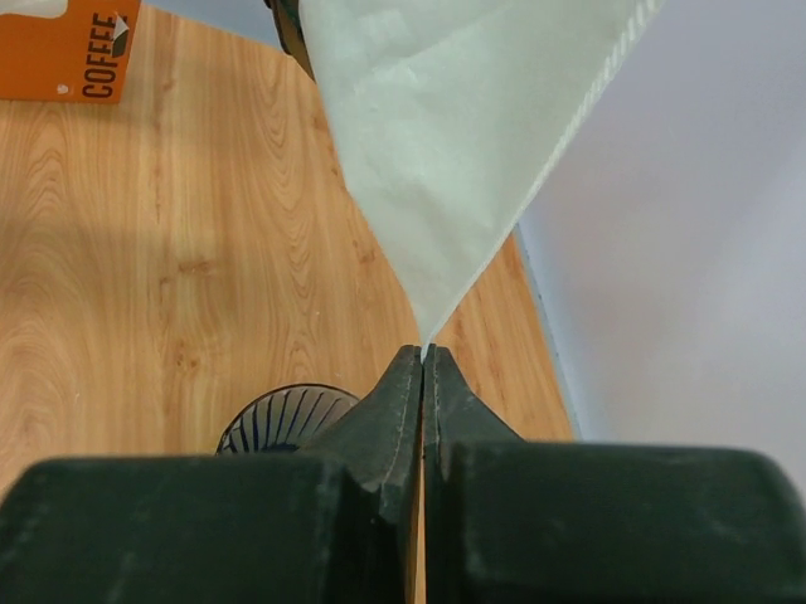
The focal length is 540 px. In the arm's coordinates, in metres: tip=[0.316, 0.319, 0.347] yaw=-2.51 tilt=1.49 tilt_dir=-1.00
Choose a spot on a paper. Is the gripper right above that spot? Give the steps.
Paper: at (462, 81)
Where the gripper would land: (153, 541)
Offset right in the picture: about -0.016 m, after correcting for the viewing angle (in raw pixels, the point is right of the landing spot)
Offset up in the picture: about 0.055 m
Picture right, in the arm's axes = (cos(yaw), sin(yaw)) = (cos(-2.51), sin(-2.51)) = (-0.807, -0.590)
Picture up, in the arm's axes = (-sin(yaw), cos(yaw)) = (0.590, -0.807)
Move = offset right * picture right + offset up * picture up = -0.016 * (-0.807, -0.590) + 0.055 * (0.590, -0.807) = (0.045, -0.035) m
Goal = tip + move = (0.316, 0.319) + (0.045, -0.035) = (0.361, 0.284) m
Distance to move = sqrt(0.045^2 + (-0.035)^2) = 0.057 m
Lined up (within 0.02 m)? 0.057 >= 0.02, so no
